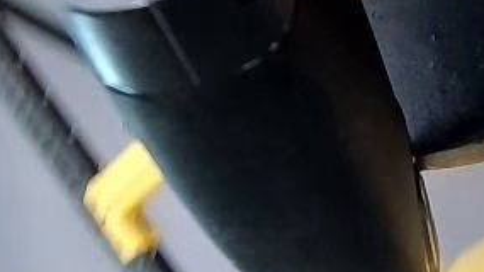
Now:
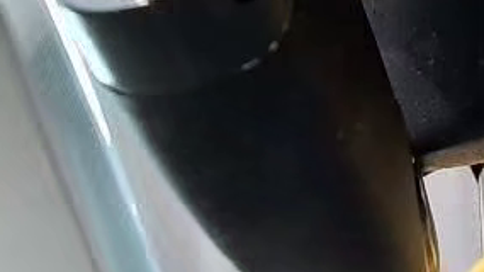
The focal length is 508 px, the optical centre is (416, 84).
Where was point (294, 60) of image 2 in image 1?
on the gripper
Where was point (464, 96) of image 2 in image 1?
moved
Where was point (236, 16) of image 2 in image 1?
on the gripper
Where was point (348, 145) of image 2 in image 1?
on the gripper
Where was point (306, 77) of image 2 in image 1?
on the gripper
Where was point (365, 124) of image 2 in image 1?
on the gripper
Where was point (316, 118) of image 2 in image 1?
on the gripper
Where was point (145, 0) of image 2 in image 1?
on the gripper
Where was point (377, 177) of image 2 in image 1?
on the gripper
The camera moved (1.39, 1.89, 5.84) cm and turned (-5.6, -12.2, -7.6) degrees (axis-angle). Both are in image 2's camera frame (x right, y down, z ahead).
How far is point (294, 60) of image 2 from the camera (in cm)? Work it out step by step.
Match in image 1: it moves with the camera, so can't triangulate
Estimated depth: about 6.2 cm
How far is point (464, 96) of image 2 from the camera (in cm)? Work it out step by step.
Match in image 1: it moved, so can't triangulate
Estimated depth: about 8.6 cm
